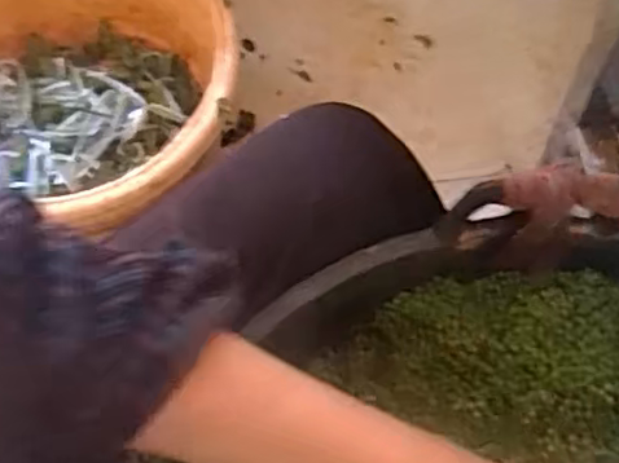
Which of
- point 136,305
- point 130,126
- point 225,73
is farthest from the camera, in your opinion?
point 130,126

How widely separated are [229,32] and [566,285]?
0.526 m

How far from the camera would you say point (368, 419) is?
360mm

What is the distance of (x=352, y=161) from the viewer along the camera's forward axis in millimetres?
497

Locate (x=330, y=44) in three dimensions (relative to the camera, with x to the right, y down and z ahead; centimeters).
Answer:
(3.1, -25.5, 113.1)

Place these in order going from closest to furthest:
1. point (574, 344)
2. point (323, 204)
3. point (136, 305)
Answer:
point (136, 305), point (323, 204), point (574, 344)

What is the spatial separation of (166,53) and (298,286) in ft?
2.296

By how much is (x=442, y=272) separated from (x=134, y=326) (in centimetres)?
26.1

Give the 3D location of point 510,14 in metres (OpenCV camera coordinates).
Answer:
(0.274, -0.294, 1.107)

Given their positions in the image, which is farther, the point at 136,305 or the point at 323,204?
the point at 323,204

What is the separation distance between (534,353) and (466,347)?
4.6 centimetres

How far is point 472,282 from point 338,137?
0.149m

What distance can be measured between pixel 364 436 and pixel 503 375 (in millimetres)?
200

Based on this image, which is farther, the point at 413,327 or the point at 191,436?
the point at 413,327

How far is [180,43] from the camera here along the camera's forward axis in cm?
111.4

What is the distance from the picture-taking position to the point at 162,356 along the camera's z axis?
0.329 meters

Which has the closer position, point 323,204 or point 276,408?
point 276,408

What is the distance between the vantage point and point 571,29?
41.31 inches

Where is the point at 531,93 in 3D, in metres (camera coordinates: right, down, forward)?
(0.284, -0.176, 1.033)

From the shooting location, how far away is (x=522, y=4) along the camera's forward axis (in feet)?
3.641

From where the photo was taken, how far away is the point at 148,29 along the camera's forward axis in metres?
1.133

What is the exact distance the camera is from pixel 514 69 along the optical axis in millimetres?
1058

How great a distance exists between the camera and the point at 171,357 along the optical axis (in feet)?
1.084
